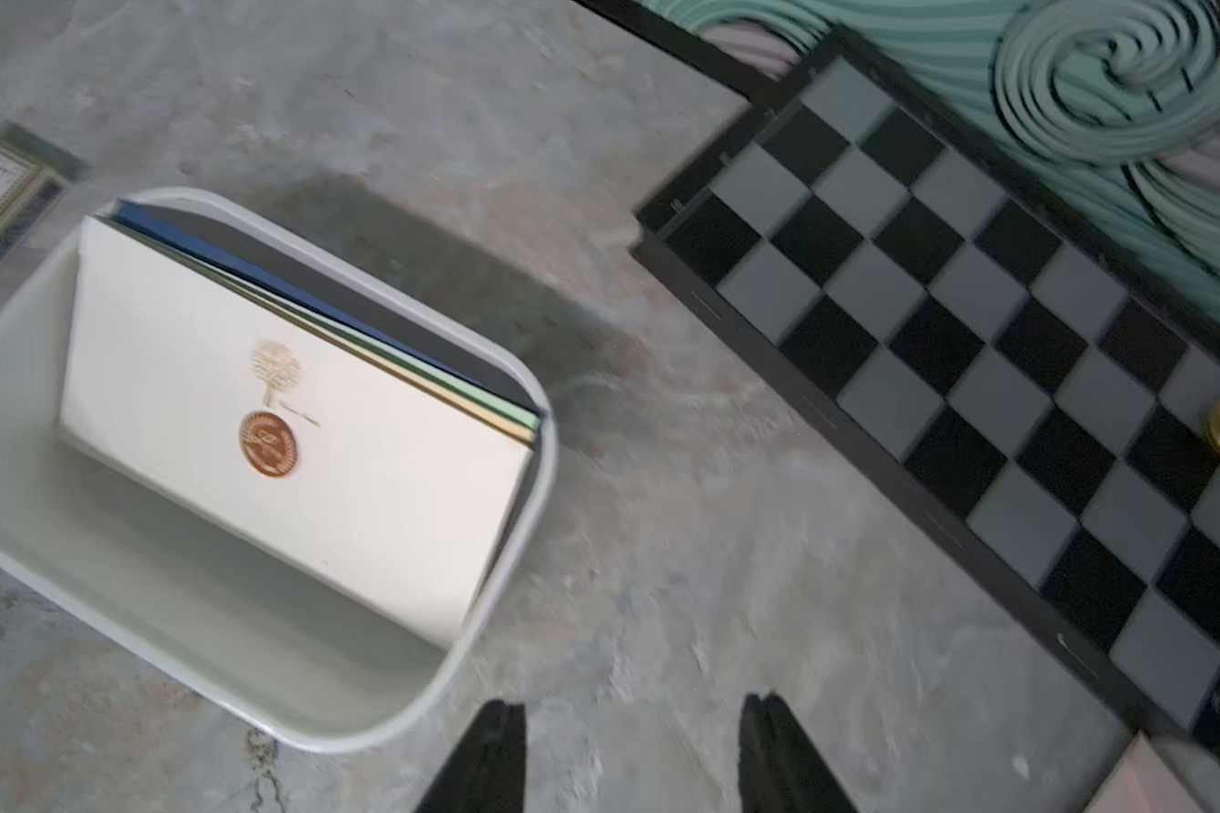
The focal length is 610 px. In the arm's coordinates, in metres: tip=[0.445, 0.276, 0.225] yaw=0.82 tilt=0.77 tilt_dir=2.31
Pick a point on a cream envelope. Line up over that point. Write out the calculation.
Cream envelope: pixel (262, 425)
Where the gripper would land: (586, 631)
Offset right in the image ~ -0.149 m
Offset up in the image ~ 0.082 m
Image right, in the arm's axes = (cos(yaw), sin(yaw)) = (cos(0.82), sin(0.82)) = (0.682, 0.731)
Image up, in the arm's axes = (-sin(yaw), cos(yaw)) = (-0.731, 0.682)
Move = offset right * image right + offset up * image up = -0.149 * (0.682, 0.731) + 0.082 * (-0.731, 0.682) = (-0.162, -0.053) m
Goal = tip + move = (0.445, 0.276) + (-0.162, -0.053) = (0.283, 0.223) m
Length of the move = sqrt((-0.162)**2 + (-0.053)**2) = 0.170 m
Lined up to begin with (within 0.02 m)? 0.170 >= 0.02, so no
